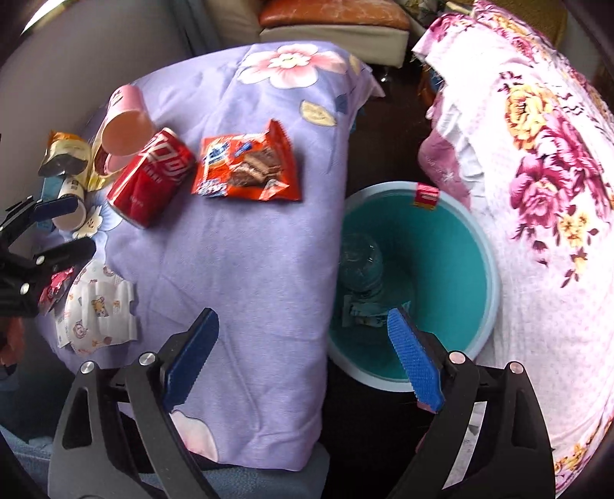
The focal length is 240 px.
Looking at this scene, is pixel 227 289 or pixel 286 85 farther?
pixel 286 85

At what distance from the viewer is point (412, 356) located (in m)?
0.081

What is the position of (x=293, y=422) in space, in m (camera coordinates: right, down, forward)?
(-0.008, 0.135, 0.146)

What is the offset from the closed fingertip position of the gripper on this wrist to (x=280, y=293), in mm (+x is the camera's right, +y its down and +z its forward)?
(-18, -2, 48)

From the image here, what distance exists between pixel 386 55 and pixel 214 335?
117.4 cm

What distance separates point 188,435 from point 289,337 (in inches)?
5.59

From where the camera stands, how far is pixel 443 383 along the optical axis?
0.061 metres

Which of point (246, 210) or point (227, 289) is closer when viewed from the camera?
point (227, 289)

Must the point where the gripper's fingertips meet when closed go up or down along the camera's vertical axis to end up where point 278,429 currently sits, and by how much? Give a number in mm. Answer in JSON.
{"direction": "down", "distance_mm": 106}

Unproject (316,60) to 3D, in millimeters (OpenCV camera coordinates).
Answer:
(20, -274, 265)

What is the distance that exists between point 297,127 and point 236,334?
0.680 ft

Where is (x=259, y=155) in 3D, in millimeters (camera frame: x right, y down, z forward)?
(-37, -78, 185)

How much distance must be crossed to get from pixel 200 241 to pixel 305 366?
13.8cm

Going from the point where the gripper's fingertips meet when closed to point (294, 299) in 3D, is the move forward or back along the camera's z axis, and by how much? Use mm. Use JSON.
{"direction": "forward", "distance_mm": 46}

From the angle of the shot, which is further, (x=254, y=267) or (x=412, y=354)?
(x=254, y=267)

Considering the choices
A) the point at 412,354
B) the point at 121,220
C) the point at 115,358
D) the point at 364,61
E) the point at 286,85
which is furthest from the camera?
the point at 364,61

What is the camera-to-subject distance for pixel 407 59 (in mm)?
814

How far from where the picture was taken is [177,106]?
0.273 meters

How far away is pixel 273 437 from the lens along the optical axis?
0.466ft

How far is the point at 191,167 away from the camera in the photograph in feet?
0.705

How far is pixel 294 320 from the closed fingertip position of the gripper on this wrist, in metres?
0.045

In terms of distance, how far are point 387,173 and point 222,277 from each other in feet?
2.617

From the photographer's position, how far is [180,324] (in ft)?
0.578

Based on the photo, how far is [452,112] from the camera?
36.8 centimetres

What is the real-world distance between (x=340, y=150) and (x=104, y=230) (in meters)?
0.296

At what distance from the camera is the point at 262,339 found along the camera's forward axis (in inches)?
6.60

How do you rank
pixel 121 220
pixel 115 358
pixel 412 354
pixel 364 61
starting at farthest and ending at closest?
pixel 364 61 > pixel 121 220 > pixel 115 358 > pixel 412 354
